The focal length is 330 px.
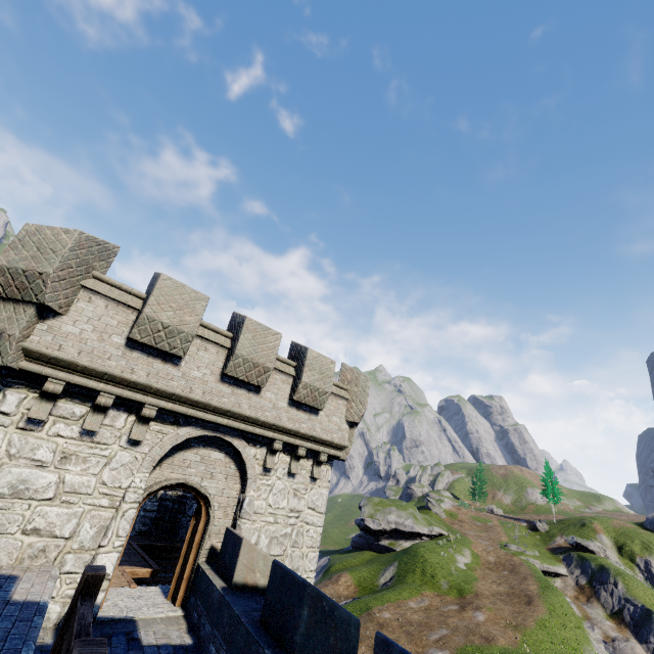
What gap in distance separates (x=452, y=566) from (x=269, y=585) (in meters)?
43.2

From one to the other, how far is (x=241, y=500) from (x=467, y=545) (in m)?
48.5

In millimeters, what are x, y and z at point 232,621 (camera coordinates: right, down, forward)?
(-1777, 5543, 6148)

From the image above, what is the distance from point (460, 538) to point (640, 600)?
1882 cm

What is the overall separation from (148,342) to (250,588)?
6186 millimetres

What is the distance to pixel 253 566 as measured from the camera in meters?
7.61

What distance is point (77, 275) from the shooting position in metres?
7.39

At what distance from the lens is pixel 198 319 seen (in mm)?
8766

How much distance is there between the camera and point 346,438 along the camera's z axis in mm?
12234

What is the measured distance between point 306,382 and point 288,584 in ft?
19.0

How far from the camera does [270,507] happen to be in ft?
33.3

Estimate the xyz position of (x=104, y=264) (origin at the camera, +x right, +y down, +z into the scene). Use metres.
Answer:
(-5.52, -1.56, 8.12)

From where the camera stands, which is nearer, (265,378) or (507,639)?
(265,378)

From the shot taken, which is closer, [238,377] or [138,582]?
[238,377]

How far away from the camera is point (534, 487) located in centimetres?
7600

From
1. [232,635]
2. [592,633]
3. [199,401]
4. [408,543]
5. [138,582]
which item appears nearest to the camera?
[232,635]

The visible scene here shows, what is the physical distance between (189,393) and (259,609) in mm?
4991

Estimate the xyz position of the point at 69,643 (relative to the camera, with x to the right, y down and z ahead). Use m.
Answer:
(-1.24, 1.53, 1.58)

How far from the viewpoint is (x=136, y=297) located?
839 centimetres

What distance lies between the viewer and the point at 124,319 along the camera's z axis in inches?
316

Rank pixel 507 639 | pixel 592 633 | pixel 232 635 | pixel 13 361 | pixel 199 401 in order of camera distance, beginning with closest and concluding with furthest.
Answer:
pixel 232 635
pixel 13 361
pixel 199 401
pixel 507 639
pixel 592 633

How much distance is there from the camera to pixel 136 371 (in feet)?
26.2
